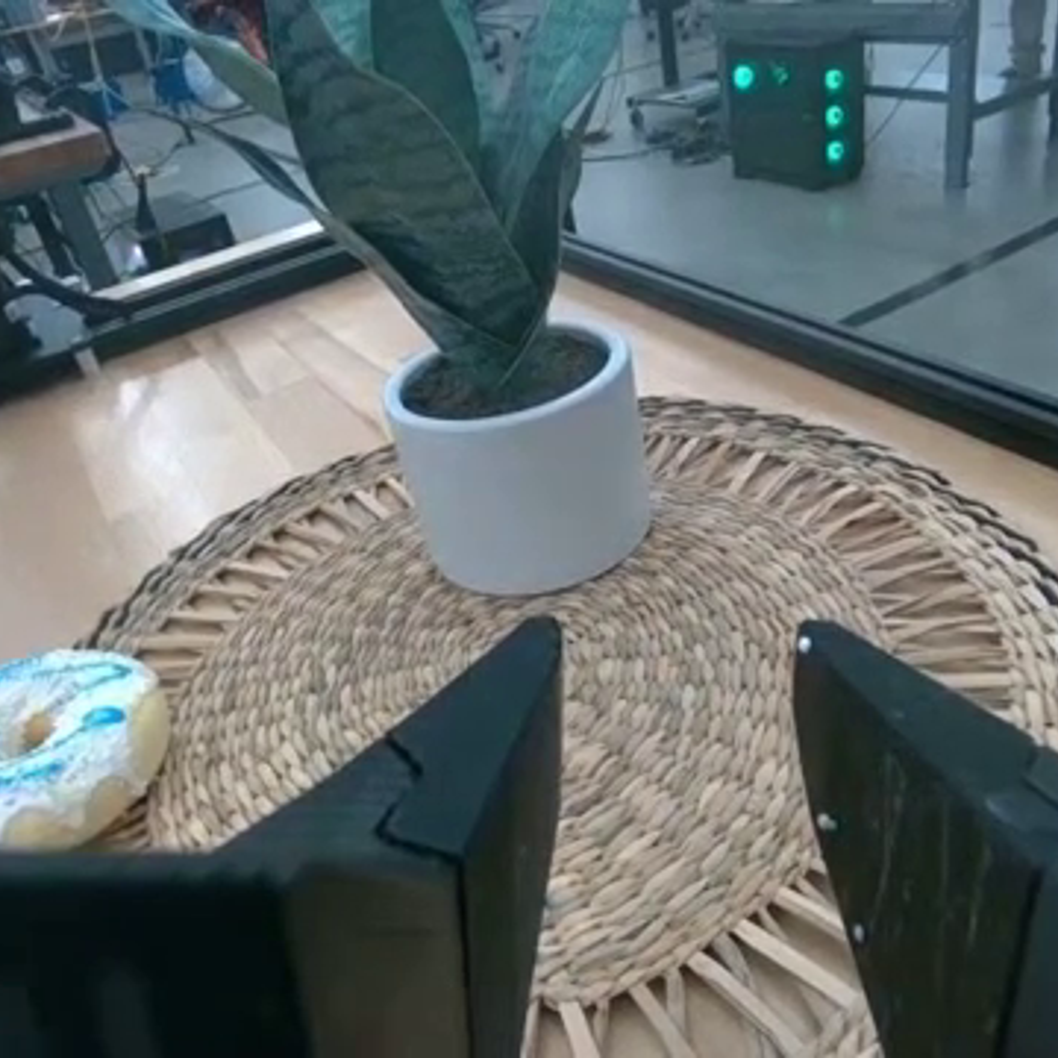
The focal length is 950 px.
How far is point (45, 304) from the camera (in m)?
0.725
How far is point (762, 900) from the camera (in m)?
0.244
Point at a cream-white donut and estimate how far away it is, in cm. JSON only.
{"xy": [24, 765], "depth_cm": 29.0}
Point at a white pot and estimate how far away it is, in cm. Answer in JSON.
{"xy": [527, 480], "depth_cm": 33.9}
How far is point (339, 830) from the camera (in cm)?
6.2
